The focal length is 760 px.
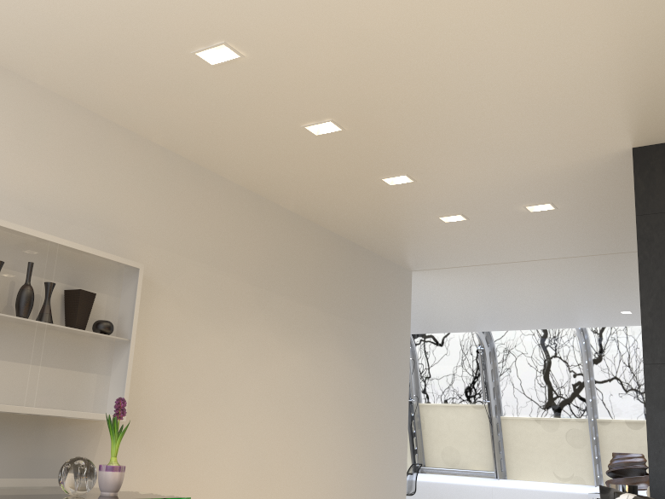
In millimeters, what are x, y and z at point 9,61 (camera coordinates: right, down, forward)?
(-1696, -986, 3954)

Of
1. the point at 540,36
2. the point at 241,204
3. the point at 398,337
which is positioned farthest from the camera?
the point at 398,337

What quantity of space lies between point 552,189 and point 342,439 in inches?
109

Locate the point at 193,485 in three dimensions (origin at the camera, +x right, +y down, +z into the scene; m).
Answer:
(-0.91, 1.55, 4.93)

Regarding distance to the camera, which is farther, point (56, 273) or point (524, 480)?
point (524, 480)

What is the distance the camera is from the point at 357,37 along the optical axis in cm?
355

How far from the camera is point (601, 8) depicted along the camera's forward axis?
128 inches

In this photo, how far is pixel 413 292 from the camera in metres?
9.01

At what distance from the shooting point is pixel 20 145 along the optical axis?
4.06 metres

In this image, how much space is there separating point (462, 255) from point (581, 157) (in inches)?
101

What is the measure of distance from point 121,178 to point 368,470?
3.67m

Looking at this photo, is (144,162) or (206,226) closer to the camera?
(144,162)

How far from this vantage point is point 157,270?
483cm

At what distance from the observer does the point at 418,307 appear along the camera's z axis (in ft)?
32.5

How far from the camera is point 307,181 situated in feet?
18.0

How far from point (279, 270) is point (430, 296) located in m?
3.63

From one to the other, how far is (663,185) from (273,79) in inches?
93.0

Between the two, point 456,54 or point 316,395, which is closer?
point 456,54

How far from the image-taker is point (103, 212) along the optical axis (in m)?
4.50

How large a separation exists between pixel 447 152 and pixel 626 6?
1.75 metres

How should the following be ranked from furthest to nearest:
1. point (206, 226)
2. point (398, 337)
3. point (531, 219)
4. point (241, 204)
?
point (398, 337)
point (531, 219)
point (241, 204)
point (206, 226)

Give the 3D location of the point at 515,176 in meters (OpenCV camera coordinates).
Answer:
(1.25, -0.50, 5.19)

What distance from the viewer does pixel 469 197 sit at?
565cm
